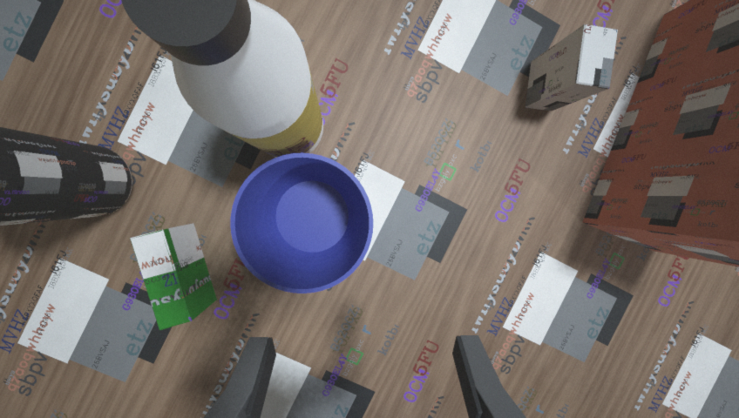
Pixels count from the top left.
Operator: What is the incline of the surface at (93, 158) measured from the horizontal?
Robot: ~90 deg
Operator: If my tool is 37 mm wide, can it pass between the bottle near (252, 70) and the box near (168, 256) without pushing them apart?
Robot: yes
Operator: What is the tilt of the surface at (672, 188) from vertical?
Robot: ~0 deg
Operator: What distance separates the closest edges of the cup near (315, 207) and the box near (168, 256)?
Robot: ~48 mm
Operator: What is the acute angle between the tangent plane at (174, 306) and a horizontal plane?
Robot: ~0 deg
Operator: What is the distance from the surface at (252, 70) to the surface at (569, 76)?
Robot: ~211 mm
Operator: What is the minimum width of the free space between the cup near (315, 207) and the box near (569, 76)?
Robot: ~156 mm
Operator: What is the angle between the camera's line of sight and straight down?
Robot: ~6 deg
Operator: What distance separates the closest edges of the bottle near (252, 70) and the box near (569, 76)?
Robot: ~169 mm
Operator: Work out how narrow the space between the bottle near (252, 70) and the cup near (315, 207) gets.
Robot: ~4 mm
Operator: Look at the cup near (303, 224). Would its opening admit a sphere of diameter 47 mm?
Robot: yes
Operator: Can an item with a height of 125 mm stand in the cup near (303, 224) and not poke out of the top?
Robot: no
